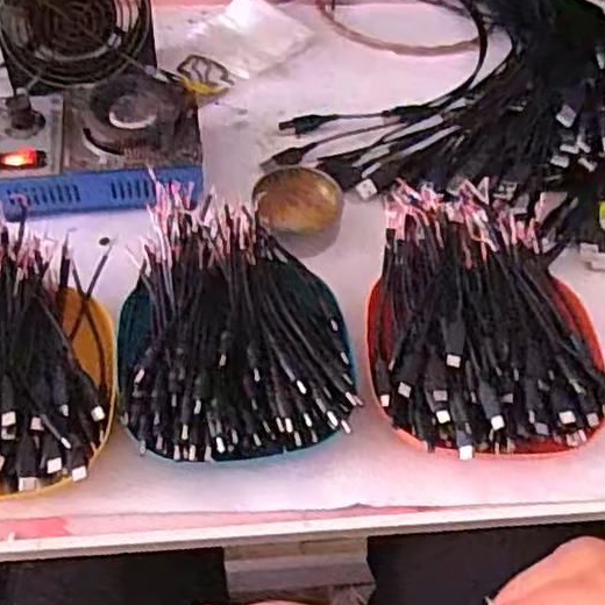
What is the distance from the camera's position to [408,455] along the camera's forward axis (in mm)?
443

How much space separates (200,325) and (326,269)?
0.127 metres

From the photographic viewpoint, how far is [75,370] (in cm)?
42.7

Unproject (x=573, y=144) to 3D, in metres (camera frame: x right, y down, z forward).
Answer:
(0.189, -0.110, 0.550)

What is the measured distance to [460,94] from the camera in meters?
0.633

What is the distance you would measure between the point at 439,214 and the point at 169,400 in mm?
212

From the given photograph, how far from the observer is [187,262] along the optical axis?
1.512ft

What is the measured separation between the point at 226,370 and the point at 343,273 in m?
0.147

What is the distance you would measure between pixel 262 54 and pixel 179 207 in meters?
0.234

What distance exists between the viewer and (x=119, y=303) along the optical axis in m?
0.467

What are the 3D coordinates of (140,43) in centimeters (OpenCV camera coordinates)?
(-13.3, -21.1, 62.2)

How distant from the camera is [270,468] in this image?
41.8cm

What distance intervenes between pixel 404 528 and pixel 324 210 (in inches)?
8.95

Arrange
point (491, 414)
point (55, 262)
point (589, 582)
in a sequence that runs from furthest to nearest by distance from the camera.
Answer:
point (55, 262), point (491, 414), point (589, 582)

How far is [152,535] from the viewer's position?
41.4 cm

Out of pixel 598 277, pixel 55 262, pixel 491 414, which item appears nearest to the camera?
pixel 491 414

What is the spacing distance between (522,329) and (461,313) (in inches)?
1.39

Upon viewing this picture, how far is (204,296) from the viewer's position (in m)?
0.448

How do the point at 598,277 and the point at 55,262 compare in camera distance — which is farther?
the point at 598,277

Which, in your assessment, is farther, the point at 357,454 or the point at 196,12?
the point at 196,12

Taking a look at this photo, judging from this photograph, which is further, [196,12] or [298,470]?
[196,12]

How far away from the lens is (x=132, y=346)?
432 millimetres

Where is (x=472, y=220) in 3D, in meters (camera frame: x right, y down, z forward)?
(0.107, -0.051, 0.488)
